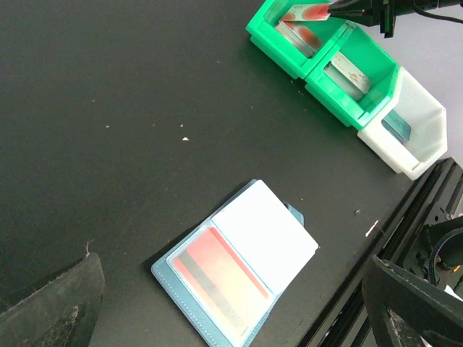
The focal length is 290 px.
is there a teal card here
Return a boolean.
true

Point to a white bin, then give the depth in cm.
(427,137), 49.0 centimetres

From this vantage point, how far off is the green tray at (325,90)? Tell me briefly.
That's 43.4 centimetres.

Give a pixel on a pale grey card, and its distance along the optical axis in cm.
(353,72), 52.5 centimetres

